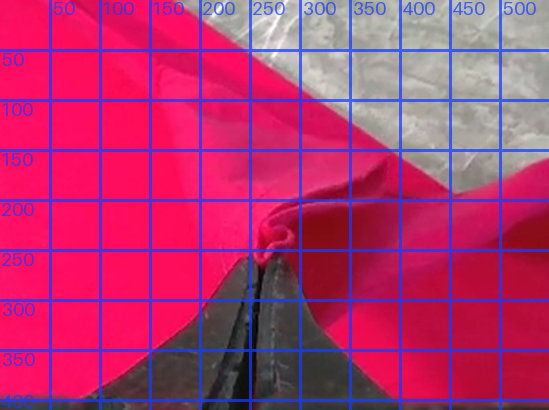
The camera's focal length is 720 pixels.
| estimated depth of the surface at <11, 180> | 421 mm |
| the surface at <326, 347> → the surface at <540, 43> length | 287 mm |
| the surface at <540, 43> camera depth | 339 mm |
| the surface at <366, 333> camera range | 322 mm |
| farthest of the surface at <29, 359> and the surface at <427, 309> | the surface at <29, 359> |
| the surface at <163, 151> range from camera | 386 mm |
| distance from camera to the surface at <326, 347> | 97 mm |
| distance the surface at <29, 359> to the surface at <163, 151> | 133 mm |
